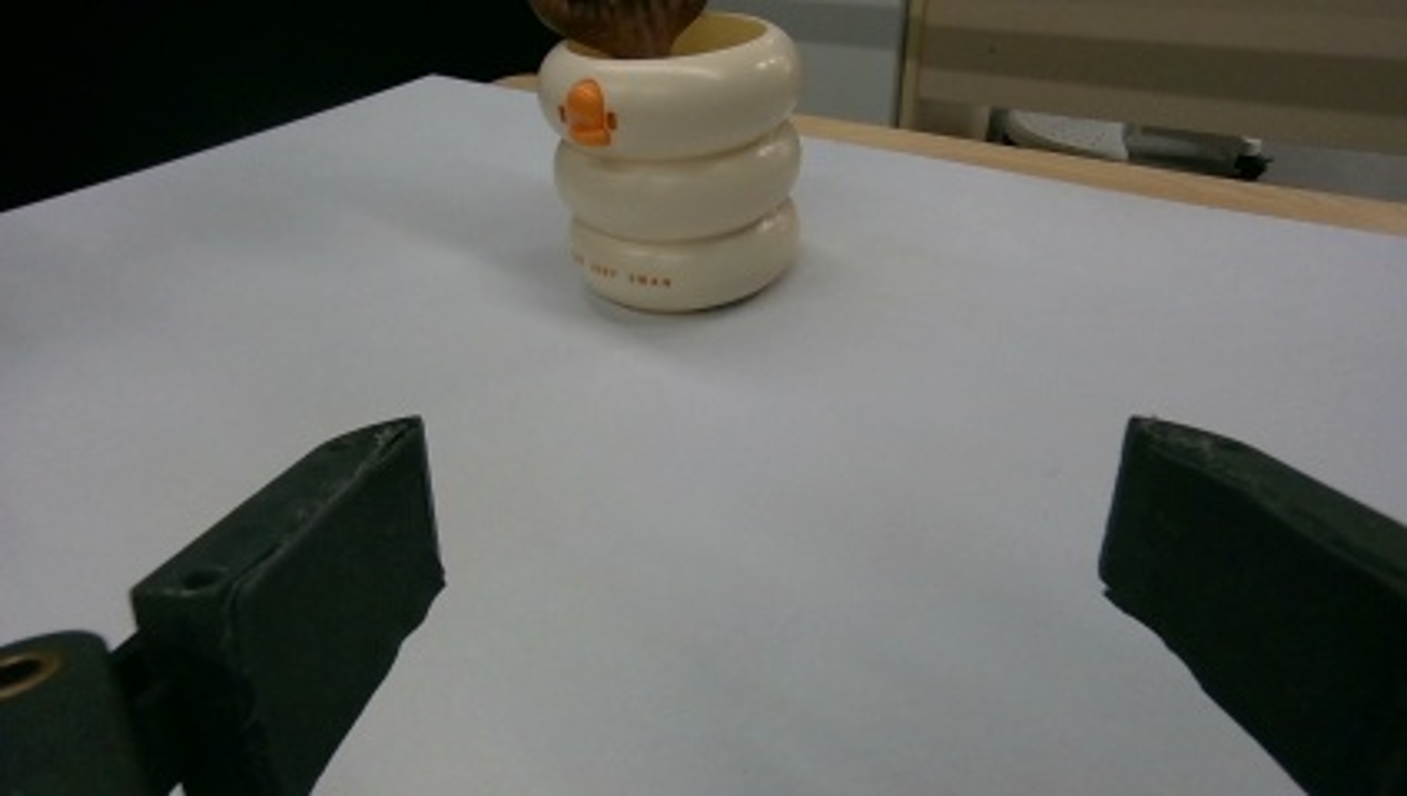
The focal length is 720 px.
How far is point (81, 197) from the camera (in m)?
0.459
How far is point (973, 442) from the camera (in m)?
0.232
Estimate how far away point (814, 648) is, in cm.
17.9
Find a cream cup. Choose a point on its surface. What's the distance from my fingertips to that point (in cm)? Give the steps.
Where the fingertips would meet: at (759, 439), depth: about 11.2 cm
Cream cup: at (691, 104), depth: about 24.7 cm
Forward = object depth - fingertip depth = 24.7 - 11.2 = 13.5 cm
Right of the fingertips: about -1.2 cm
Down from the fingertips: about -10.7 cm
Total distance = sqrt(forward^2 + right^2 + down^2) = sqrt(13.5^2 + (-1.2)^2 + (-10.7)^2) = 17.3 cm
